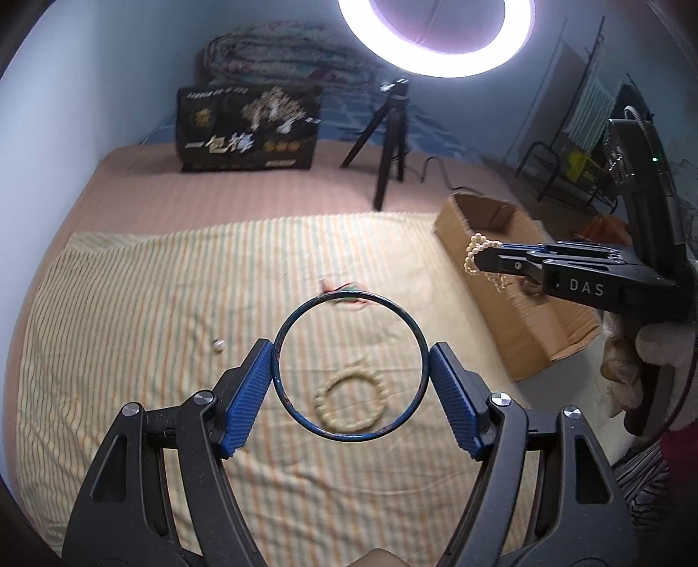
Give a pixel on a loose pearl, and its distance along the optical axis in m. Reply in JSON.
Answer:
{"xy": [218, 345], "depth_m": 0.209}

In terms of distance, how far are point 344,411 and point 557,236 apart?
5.389 ft

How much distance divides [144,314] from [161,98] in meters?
0.728

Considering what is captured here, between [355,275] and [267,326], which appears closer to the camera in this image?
[267,326]

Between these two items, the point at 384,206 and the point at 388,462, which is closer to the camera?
the point at 388,462

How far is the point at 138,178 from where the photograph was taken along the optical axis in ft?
1.093

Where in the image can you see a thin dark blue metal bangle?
(349, 367)

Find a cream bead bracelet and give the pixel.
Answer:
[351,403]

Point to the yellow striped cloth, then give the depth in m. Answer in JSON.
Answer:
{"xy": [152, 305], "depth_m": 0.214}

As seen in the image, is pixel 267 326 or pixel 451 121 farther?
pixel 451 121

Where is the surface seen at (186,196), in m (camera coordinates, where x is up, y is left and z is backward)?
(0.116, 0.239, -0.329)

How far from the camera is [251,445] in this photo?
0.167 meters

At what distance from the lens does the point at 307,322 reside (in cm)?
24.8

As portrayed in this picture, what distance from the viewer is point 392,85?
12.10 inches

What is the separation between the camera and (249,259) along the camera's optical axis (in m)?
0.279

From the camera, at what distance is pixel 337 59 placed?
0.799 m

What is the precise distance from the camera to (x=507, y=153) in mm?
1761

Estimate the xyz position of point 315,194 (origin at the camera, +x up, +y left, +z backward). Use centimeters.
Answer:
(12.0, 5.0, -38.5)

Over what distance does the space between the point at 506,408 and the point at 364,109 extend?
985mm

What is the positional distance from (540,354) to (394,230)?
0.802 feet

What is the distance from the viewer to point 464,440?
7.0cm

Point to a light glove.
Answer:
(645, 353)
